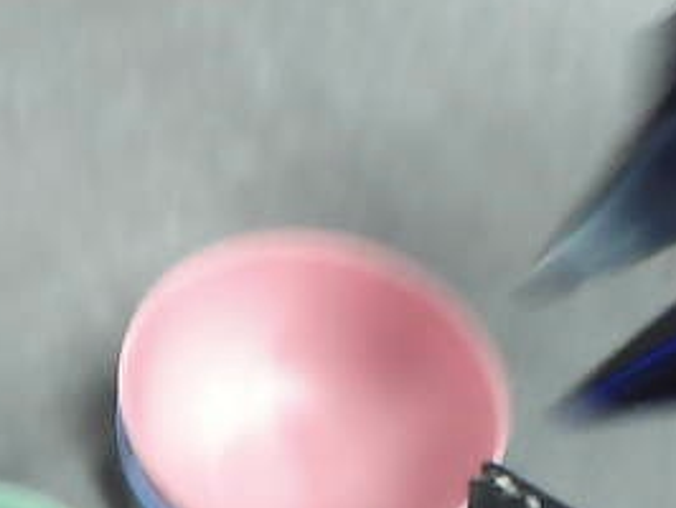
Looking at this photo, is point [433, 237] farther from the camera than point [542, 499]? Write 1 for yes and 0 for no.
1

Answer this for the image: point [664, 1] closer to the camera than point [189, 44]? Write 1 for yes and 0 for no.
0

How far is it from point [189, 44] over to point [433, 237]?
They're about 219 mm apart.

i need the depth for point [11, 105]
The depth is 683 mm.

